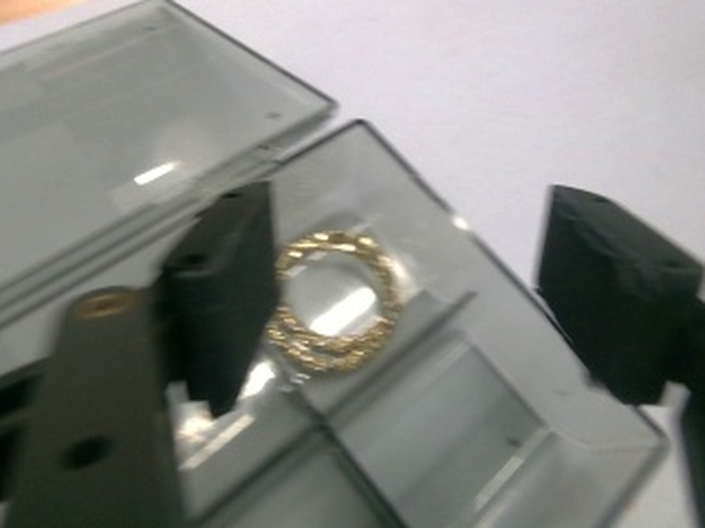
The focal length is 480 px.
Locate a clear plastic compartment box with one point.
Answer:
(483, 441)

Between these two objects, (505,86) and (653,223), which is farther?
(505,86)

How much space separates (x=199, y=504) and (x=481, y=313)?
98 millimetres

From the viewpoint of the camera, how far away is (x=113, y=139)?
18.1cm

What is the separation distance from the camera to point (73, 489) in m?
0.049

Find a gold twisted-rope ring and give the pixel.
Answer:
(335, 300)

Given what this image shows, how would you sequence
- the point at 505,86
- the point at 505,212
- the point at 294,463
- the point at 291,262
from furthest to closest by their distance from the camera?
1. the point at 505,86
2. the point at 505,212
3. the point at 291,262
4. the point at 294,463

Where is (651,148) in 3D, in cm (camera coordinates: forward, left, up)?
(21.3, -13.8, 5.4)

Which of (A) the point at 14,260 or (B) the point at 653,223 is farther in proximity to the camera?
(B) the point at 653,223

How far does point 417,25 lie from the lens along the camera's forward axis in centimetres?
23.1

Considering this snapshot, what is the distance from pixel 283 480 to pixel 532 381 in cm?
8.1

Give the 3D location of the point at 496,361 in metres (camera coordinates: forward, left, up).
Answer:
(0.158, -0.048, -0.033)

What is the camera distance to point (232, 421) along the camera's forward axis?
0.144 metres

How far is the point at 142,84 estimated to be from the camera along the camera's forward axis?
0.194 meters

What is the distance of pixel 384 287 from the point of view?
168 millimetres

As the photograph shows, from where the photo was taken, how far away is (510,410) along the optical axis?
0.155 meters

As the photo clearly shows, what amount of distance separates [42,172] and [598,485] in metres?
0.215

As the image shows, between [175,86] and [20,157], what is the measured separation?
0.199 feet

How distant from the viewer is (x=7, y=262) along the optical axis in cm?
15.6
